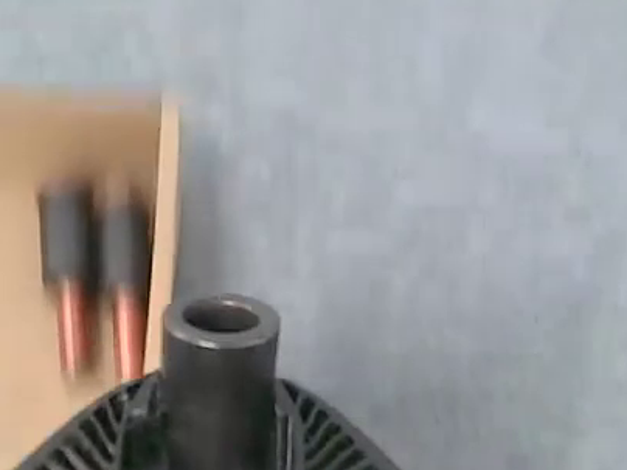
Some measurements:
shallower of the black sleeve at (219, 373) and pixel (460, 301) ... the black sleeve at (219, 373)
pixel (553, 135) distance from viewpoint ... 374 mm
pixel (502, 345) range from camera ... 295 mm
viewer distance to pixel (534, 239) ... 333 mm
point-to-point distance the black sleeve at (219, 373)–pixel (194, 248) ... 193 mm
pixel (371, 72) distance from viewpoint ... 375 mm
